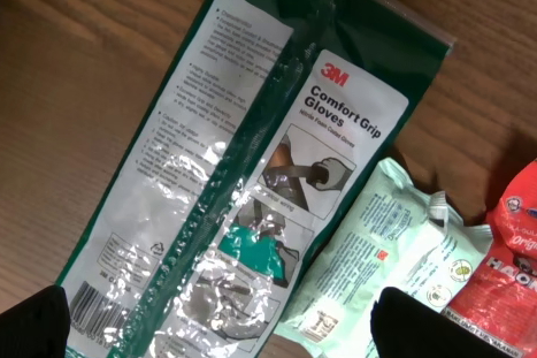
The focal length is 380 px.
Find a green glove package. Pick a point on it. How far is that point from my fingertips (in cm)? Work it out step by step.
Where the fingertips would meet: at (214, 307), depth ≈ 9.5 cm
Green glove package: at (305, 66), depth ≈ 21.1 cm
Ahead = object depth − fingertip depth = 21.1 − 9.5 = 11.6 cm
Right of the fingertips ≈ 5.0 cm
Down from the fingertips ≈ -9.6 cm
Total distance = √(ahead² + right² + down²) = √(11.6² + 5.0² + (-9.6)²) = 15.9 cm
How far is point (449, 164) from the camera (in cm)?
23.0
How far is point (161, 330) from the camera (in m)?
0.23
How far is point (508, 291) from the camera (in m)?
0.21
